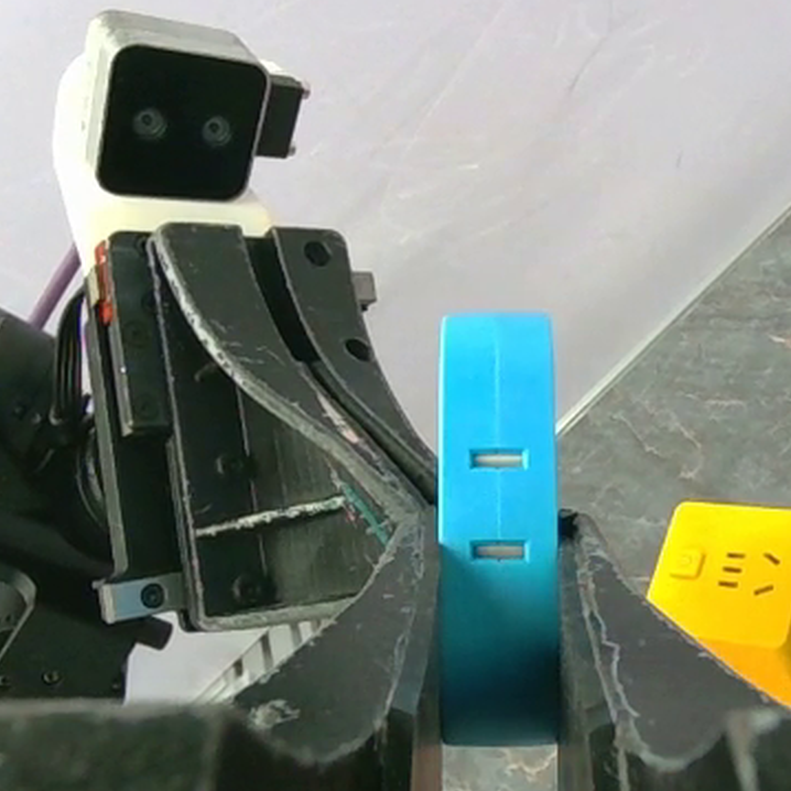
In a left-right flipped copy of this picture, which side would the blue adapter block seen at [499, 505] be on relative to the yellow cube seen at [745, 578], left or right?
Right.
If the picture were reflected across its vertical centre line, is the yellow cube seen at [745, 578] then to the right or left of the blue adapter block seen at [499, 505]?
Left.
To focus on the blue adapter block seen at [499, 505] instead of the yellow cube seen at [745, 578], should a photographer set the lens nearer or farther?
Nearer.
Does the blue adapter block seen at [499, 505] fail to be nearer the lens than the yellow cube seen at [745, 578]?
No.
